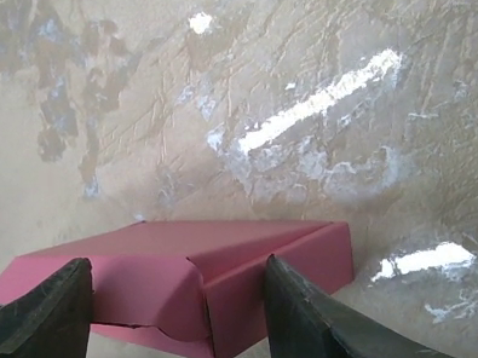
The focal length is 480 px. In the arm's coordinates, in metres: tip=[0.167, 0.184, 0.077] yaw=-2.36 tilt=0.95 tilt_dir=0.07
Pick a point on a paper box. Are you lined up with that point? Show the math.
Paper box: at (178, 286)
Where the gripper would land if lowered straight down: (179, 271)
Offset right in the picture ≈ 0.012 m
Offset up in the picture ≈ 0.004 m
Picture right, in the arm's axes = (cos(yaw), sin(yaw)) = (cos(-2.36), sin(-2.36)) = (-0.710, -0.704)
Picture up, in the arm's axes = (-sin(yaw), cos(yaw)) = (0.704, -0.710)
Move = offset right * picture right + offset up * picture up = 0.012 * (-0.710, -0.704) + 0.004 * (0.704, -0.710) = (-0.006, -0.011) m
Target = tip + move = (0.167, 0.184) + (-0.006, -0.011) = (0.161, 0.173) m
Length of the move = sqrt((-0.006)^2 + (-0.011)^2) = 0.013 m
Lined up (within 0.02 m)? 0.013 < 0.02, so yes
